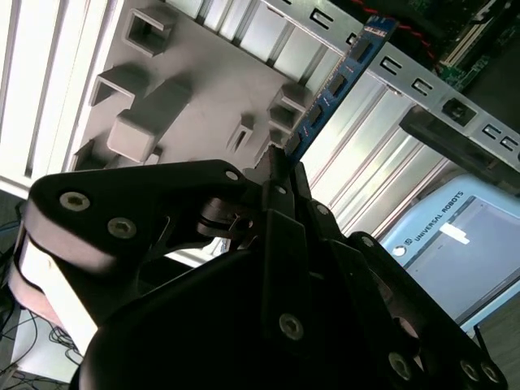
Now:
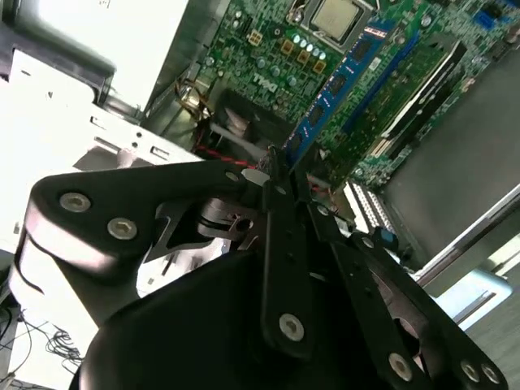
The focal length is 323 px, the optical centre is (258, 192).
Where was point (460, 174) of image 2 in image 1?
out of view
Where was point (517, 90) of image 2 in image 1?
out of view
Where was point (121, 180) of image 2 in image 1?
on the gripper
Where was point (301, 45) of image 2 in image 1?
out of view
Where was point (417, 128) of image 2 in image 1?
[499, 31]
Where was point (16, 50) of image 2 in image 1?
out of view
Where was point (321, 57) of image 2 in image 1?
out of view
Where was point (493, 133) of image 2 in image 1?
out of view
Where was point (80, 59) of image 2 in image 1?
out of view
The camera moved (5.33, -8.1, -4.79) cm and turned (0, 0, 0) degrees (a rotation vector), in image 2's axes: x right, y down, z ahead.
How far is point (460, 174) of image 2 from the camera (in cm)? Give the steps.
In image 1: out of view, so can't triangulate
Estimated depth ~ 28.8 cm
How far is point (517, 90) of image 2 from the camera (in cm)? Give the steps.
In image 1: out of view, so can't triangulate
Estimated depth ~ 27.1 cm
